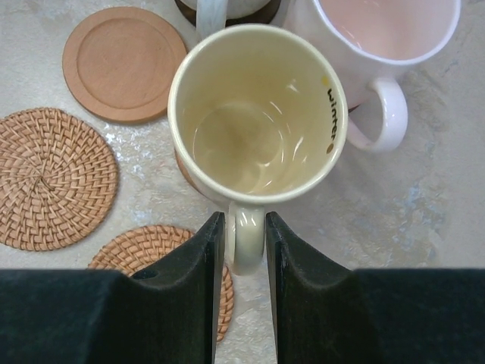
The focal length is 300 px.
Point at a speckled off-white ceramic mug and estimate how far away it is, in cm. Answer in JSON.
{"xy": [258, 105], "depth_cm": 17.8}
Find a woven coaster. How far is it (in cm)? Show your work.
Location: (59, 168)
Edges: (59, 110), (59, 247)
Size in pixels = 247 − 110 = 137 px
Actual size ≈ 9.7 cm
Depth = focal length × actual size / size in pixels = 300 × 9.7 / 137 = 21.2 cm
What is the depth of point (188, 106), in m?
0.15
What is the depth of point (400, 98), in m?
0.16
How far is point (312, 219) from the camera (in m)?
0.24
